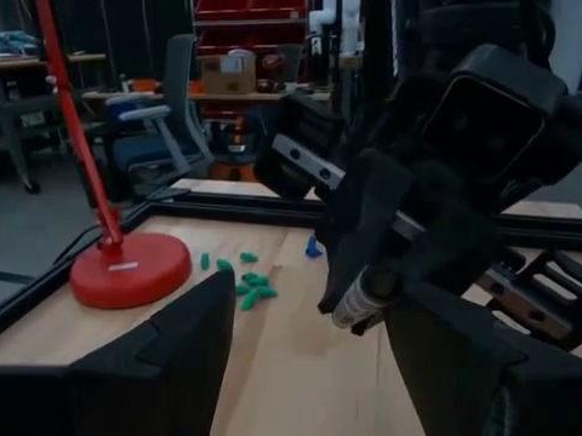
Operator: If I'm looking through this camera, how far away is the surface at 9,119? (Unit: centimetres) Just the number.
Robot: 298.9
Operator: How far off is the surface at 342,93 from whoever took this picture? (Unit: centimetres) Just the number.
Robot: 241.0
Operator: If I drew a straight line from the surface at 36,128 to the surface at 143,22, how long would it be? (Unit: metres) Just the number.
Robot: 1.708
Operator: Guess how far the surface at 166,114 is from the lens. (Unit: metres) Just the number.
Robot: 2.134
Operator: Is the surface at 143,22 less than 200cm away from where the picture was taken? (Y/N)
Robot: N
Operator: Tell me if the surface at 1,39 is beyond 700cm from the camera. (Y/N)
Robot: N
